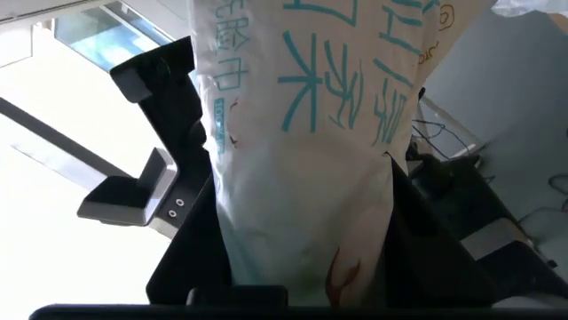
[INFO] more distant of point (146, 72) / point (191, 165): point (191, 165)
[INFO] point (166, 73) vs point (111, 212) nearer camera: point (166, 73)
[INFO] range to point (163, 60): 20 cm
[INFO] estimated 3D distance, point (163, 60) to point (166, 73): 1 cm
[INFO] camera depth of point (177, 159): 24 cm
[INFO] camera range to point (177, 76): 22 cm
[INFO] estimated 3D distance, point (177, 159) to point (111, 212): 11 cm
